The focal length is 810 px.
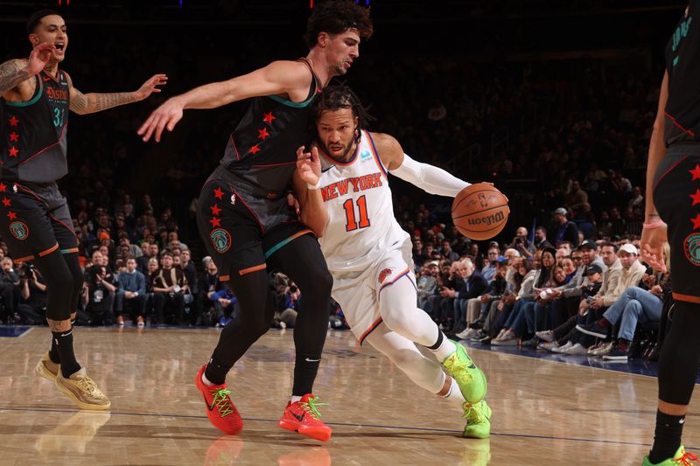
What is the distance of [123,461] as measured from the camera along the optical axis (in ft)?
9.84

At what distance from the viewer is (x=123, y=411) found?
166 inches

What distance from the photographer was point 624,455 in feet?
10.9

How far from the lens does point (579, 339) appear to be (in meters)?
8.93

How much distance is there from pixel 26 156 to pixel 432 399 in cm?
268

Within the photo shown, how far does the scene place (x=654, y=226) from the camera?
2.82 meters

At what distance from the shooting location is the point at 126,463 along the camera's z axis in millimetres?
2961

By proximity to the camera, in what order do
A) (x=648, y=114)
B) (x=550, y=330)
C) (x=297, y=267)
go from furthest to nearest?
(x=648, y=114), (x=550, y=330), (x=297, y=267)

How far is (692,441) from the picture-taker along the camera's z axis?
12.1 feet

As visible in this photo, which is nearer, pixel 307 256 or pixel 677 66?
pixel 677 66

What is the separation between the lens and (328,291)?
11.7 ft

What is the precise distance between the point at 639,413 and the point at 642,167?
11.3m

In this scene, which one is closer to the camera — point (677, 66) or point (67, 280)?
point (677, 66)

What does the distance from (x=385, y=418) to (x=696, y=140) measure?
2245 millimetres

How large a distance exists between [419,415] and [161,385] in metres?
1.97

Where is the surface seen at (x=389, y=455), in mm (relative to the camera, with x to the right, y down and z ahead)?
(159, 885, 3225)

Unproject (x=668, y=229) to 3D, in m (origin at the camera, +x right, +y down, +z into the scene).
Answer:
(1.03, -0.01, 2.63)

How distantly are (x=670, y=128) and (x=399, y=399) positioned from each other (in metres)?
2.72

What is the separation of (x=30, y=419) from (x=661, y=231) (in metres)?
2.97

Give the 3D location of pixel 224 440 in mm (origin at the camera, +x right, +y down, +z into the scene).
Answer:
(-540, 892, 3480)

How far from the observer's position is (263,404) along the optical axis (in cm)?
461

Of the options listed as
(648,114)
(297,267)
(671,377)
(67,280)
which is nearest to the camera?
(671,377)
